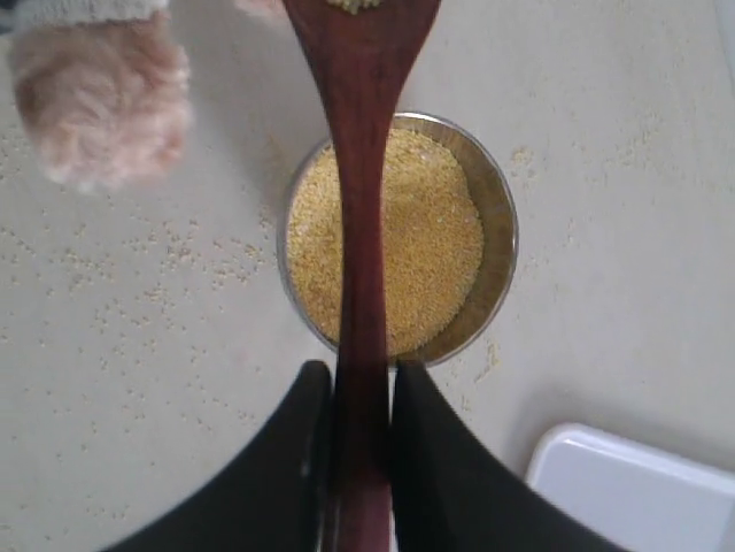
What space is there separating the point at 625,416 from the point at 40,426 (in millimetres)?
407

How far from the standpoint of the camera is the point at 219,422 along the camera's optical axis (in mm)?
333

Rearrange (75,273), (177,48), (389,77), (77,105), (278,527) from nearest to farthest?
(278,527), (389,77), (77,105), (177,48), (75,273)

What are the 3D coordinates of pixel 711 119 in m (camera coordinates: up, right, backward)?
(0.108, 0.283, -0.468)

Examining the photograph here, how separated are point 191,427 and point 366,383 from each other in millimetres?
256

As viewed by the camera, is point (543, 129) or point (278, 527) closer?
point (278, 527)

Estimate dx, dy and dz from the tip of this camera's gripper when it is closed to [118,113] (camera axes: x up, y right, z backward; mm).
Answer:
(70, -66, -35)

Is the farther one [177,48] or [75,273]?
[75,273]

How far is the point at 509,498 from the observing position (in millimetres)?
71

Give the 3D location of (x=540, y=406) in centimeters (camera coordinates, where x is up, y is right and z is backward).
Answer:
(-11.4, 12.9, -42.0)

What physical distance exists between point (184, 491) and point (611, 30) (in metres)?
0.43

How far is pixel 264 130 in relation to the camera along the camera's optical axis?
33.2 cm

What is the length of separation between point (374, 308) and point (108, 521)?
0.938 feet

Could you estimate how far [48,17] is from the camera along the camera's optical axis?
16.1cm

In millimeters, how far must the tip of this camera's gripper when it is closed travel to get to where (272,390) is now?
236

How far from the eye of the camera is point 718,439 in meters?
0.49

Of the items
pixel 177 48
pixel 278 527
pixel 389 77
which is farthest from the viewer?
pixel 177 48

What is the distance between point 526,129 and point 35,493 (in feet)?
1.22

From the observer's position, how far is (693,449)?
48.2cm

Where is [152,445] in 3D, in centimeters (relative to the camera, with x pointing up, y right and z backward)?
(-10.9, -11.9, -32.0)

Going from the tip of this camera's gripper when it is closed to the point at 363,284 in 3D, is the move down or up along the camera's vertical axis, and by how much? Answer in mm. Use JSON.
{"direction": "up", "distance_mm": 26}

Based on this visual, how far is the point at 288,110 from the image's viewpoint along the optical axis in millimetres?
337

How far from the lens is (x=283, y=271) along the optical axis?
280mm

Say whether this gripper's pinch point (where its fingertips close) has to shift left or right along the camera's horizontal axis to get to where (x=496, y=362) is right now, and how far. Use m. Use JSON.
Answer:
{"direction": "right", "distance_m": 0.094}

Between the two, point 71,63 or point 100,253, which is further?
point 100,253

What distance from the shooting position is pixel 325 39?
11.7 centimetres

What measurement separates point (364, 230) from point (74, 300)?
0.801ft
